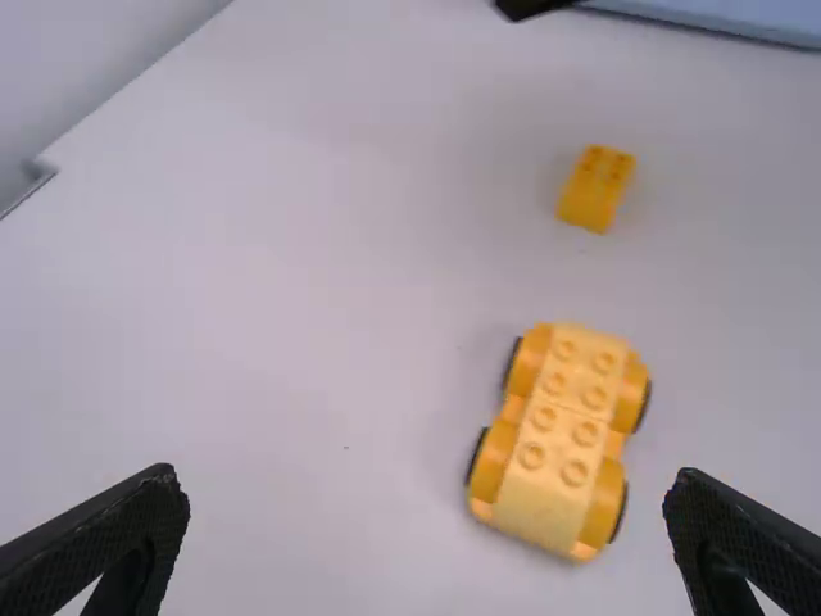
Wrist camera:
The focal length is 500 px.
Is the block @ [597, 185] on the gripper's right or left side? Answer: Right
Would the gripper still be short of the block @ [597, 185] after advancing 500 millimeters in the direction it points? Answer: No
